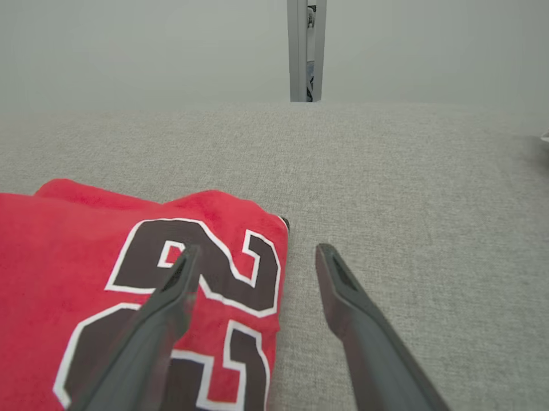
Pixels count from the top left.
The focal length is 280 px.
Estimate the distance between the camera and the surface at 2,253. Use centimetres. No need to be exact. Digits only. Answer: 12
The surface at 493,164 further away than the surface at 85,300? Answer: yes
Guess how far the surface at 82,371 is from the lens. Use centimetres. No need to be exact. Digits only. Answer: 9
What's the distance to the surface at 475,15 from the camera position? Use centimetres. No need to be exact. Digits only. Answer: 44
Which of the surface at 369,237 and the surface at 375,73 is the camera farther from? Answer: surface at 375,73
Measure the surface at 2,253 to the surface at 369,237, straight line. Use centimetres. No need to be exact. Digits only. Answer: 20
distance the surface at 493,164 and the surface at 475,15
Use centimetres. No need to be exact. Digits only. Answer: 38
